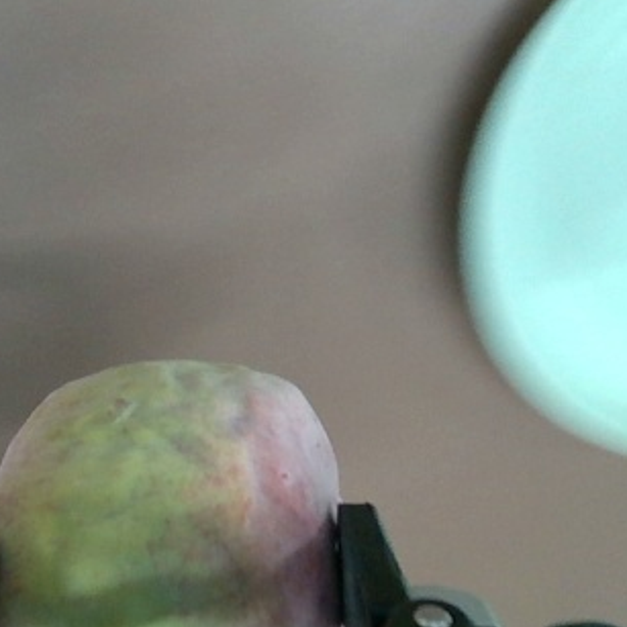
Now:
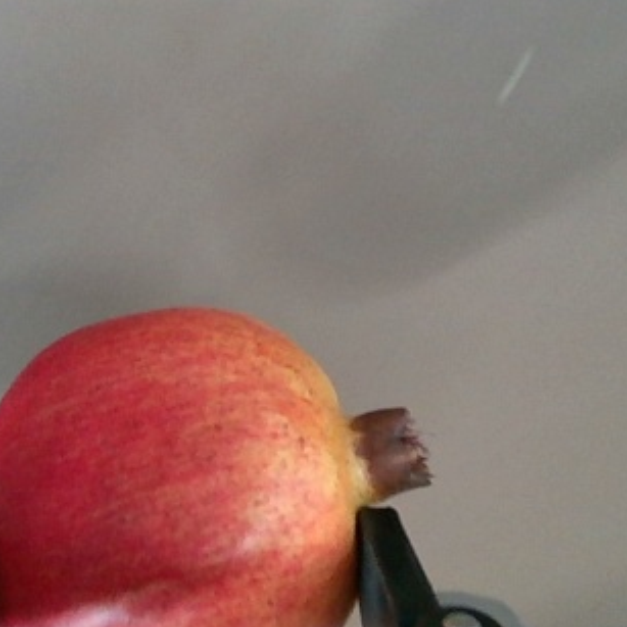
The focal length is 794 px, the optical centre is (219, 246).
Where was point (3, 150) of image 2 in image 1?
out of view
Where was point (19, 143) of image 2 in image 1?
out of view
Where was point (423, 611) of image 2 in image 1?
on the gripper
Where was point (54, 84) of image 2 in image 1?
out of view
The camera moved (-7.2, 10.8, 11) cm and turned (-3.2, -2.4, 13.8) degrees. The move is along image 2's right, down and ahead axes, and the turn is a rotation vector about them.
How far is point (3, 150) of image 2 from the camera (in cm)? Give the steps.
Match in image 1: out of view, so can't triangulate
Estimated depth ≈ 24.5 cm
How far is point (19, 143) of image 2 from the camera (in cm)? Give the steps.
Match in image 1: out of view, so can't triangulate
Estimated depth ≈ 24.4 cm
